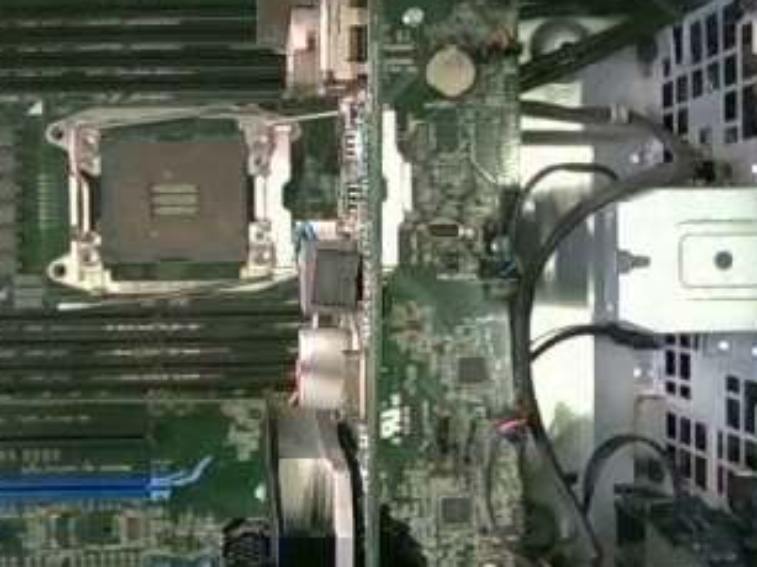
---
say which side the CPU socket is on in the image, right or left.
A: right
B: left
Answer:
B: left
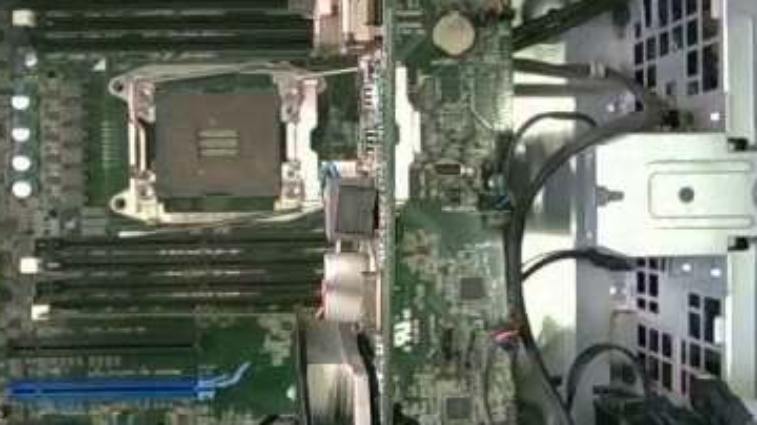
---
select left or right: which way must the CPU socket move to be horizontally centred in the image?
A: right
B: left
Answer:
A: right
